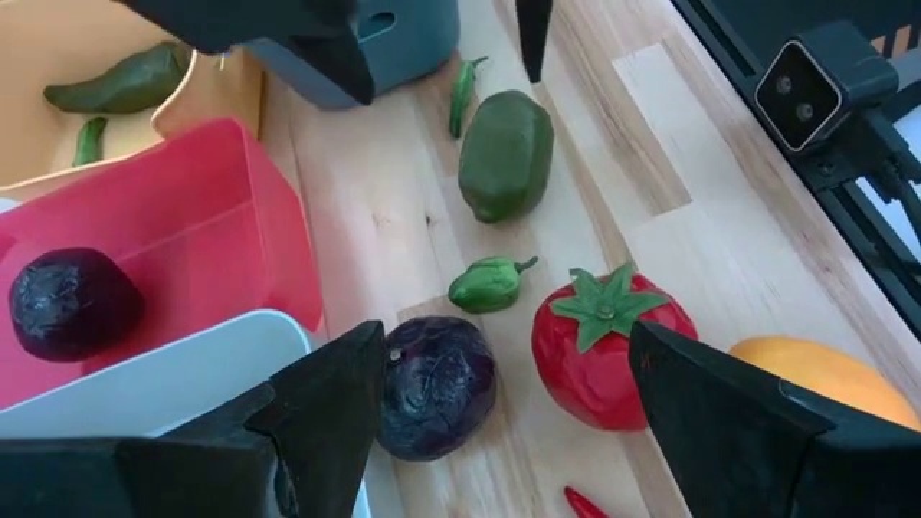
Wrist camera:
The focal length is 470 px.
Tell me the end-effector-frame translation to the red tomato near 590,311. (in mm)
Right 40 millimetres, down 27 millimetres, forward 74 millimetres
